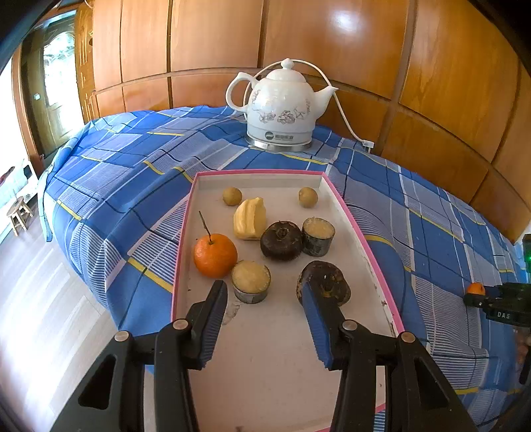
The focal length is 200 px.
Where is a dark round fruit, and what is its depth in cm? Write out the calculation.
Position in the image: (281, 242)
Endpoints: (260, 241), (302, 241)
Size in the image = 302 - 260 = 42 px
Physical size ≈ 4.1 cm
Depth = focal length * physical size / size in the image = 200 * 4.1 / 42 = 19.5 cm
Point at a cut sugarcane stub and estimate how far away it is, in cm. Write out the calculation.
Position in the image: (318, 231)
Endpoints: (310, 255), (322, 219)
Size in the image = sqrt((322 - 310)^2 + (255 - 219)^2) = 38 px
Physical size ≈ 4.2 cm
Depth = focal length * physical size / size in the image = 200 * 4.2 / 38 = 22.1 cm
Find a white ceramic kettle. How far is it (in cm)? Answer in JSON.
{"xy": [282, 110], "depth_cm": 33.1}
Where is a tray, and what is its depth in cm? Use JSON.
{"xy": [264, 378], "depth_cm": 13.1}
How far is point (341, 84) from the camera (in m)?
0.40
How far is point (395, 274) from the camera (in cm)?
18.4
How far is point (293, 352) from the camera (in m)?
0.15
